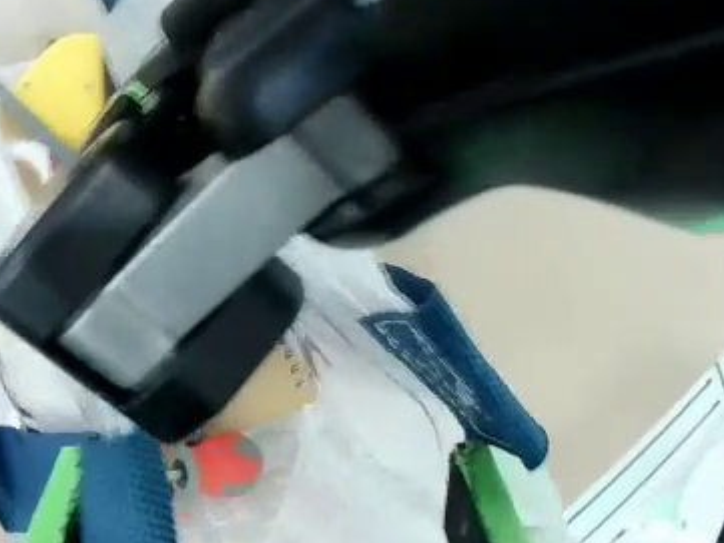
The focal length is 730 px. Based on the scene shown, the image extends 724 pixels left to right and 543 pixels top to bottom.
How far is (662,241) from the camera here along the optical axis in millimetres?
498

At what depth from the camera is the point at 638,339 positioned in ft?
1.596

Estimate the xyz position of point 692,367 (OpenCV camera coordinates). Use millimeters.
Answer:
(250, 69, 506)

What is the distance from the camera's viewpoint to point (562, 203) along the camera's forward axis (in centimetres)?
46.7

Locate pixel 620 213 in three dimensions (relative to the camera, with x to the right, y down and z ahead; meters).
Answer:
(0.181, -0.041, 0.485)

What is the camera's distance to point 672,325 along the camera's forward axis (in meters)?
0.499

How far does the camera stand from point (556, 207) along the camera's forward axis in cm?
46.5

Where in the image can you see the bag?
(357,471)

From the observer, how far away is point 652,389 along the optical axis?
49.1cm

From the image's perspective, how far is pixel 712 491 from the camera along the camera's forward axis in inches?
25.89

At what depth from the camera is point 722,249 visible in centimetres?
52.1

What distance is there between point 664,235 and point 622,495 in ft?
0.928
